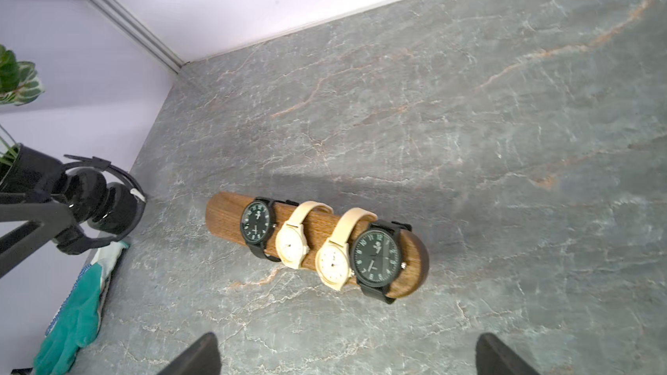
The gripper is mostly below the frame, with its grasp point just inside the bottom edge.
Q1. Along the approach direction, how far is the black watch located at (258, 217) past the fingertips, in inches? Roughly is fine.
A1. 6 inches

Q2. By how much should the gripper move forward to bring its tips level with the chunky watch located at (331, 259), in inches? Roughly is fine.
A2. 4 inches

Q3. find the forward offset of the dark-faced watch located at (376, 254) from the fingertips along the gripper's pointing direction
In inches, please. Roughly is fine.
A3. 4 inches

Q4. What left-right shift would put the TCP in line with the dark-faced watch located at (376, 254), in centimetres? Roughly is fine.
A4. Right: 2 centimetres

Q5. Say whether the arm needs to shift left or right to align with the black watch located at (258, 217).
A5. Left

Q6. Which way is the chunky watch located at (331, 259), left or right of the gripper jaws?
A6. Left

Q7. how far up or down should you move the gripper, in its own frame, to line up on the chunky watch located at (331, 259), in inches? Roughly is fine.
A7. Down: 2 inches

